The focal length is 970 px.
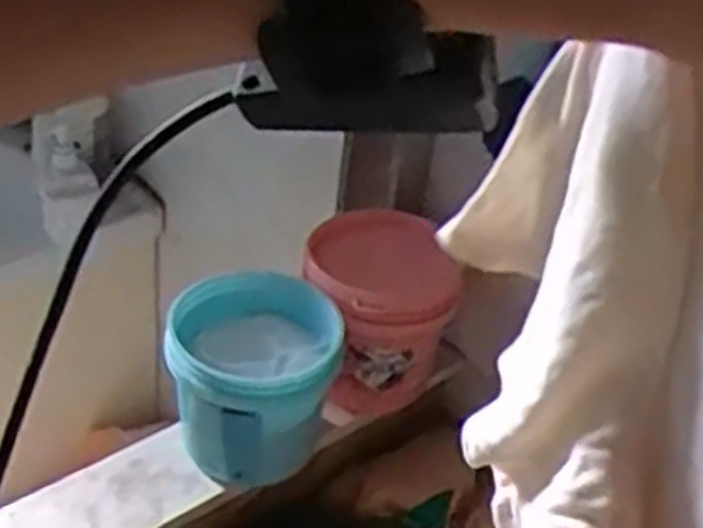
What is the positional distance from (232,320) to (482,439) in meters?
0.407

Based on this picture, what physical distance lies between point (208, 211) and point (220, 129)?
157mm

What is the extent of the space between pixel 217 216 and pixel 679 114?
0.944 m

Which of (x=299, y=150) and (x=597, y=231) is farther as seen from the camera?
(x=299, y=150)

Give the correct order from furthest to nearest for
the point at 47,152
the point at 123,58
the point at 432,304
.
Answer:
1. the point at 47,152
2. the point at 432,304
3. the point at 123,58

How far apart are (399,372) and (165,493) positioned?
0.197 m

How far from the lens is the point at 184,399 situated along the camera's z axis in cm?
69.1

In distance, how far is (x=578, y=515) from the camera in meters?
0.306

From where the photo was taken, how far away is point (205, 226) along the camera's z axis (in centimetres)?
117.3

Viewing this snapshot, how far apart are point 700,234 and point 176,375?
0.477 meters

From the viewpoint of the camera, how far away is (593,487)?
305 millimetres

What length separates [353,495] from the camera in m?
0.785

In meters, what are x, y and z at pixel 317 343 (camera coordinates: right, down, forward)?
(-0.025, 0.058, 0.712)

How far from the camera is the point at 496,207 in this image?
0.346 metres

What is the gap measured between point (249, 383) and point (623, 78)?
44.1 cm

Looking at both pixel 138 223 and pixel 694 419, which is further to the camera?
pixel 138 223

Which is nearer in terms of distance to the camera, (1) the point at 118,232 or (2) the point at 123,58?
(2) the point at 123,58

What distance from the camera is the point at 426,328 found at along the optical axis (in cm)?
74.3

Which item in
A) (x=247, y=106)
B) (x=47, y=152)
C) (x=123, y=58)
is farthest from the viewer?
(x=47, y=152)

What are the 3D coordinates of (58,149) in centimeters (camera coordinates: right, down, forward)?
(-31.6, -12.3, 104.6)

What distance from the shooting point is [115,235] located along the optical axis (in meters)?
1.143

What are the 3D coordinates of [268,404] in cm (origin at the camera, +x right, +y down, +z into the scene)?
(-5.7, 9.6, 67.0)

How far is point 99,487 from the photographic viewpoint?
2.276 ft
